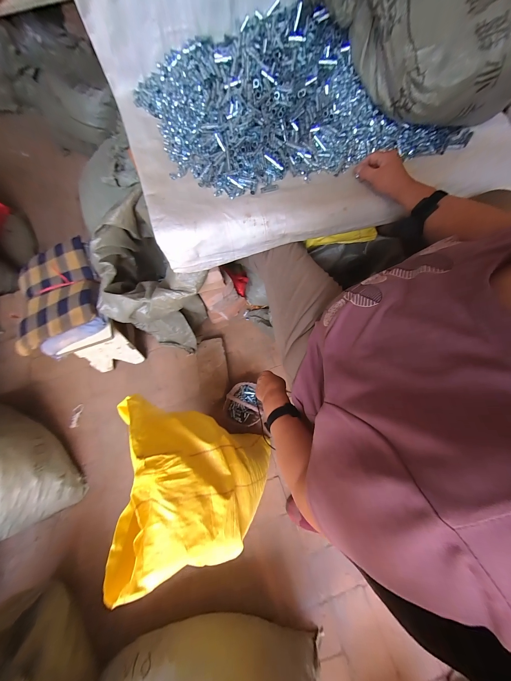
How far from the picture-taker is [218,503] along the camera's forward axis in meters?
0.435

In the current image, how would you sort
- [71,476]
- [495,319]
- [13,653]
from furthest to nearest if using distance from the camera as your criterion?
[71,476] > [13,653] > [495,319]

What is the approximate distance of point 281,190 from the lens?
1.727 ft

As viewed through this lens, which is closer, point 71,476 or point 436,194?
point 436,194

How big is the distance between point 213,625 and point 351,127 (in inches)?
49.93

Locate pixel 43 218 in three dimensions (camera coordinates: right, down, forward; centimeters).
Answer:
(-120.7, -69.7, 129.6)

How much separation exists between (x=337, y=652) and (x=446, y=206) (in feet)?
3.622

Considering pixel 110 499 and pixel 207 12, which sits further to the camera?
pixel 110 499

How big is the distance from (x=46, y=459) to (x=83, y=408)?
0.184m

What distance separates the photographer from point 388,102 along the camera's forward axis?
0.495 metres

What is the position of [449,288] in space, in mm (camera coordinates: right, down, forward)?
(194, -52, 227)

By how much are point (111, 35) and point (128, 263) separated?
47.9 cm

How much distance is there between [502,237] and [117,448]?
1.044m

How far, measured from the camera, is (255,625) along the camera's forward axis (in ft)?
1.928

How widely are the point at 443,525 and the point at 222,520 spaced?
418 millimetres

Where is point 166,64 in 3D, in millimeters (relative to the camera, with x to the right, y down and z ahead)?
(-213, -661, 544)

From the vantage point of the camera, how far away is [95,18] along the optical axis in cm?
45.6

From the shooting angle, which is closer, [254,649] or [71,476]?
[254,649]

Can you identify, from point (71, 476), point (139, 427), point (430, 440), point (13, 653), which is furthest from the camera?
point (71, 476)

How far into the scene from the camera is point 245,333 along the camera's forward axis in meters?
0.945

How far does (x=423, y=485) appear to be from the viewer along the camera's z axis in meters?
0.138

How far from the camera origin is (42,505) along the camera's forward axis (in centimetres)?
67.6

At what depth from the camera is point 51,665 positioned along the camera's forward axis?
525 millimetres
